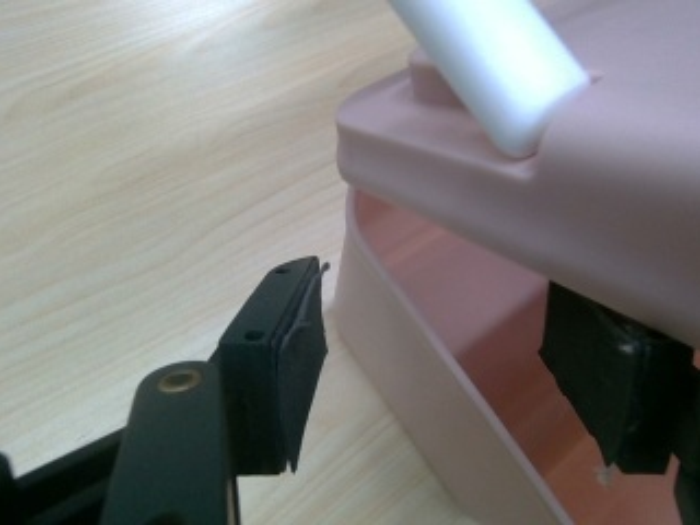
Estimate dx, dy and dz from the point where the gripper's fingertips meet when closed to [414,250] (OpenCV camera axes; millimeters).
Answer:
(20, -15, 171)

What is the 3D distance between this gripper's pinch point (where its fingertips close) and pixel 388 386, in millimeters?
124

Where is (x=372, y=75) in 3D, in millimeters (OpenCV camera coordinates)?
(17, -133, 336)

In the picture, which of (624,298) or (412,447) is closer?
(624,298)

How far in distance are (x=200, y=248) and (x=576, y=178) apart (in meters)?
0.24

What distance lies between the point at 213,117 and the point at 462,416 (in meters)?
0.24

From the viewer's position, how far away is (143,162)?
0.29 meters

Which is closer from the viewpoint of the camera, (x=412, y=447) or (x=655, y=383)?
(x=655, y=383)

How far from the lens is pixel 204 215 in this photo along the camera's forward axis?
281 mm

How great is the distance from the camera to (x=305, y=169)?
0.989ft

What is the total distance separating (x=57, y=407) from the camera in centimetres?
23.6

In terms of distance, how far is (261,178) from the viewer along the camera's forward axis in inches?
11.60

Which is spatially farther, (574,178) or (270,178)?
(270,178)

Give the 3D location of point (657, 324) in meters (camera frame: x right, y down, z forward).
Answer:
(0.046, 0.009, 0.067)

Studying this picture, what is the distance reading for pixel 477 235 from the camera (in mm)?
109

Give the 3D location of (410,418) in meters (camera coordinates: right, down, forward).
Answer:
(0.029, 0.074, 0.222)

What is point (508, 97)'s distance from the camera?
0.09 meters

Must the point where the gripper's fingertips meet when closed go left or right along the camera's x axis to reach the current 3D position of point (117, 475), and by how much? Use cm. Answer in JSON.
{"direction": "left", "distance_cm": 4.5}

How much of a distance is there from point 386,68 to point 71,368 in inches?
10.58

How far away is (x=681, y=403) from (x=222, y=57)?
33.0 centimetres

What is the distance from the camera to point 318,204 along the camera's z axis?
294 millimetres

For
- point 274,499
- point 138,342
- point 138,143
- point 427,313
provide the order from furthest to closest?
point 138,143, point 427,313, point 138,342, point 274,499

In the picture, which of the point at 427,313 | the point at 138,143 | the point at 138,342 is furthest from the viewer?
the point at 138,143

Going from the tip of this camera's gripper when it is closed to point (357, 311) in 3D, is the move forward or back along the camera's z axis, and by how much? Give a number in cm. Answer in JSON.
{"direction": "forward", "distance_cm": 9.2}

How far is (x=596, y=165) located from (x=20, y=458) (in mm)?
266

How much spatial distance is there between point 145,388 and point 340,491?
0.19 m

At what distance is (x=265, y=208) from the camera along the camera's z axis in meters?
0.29
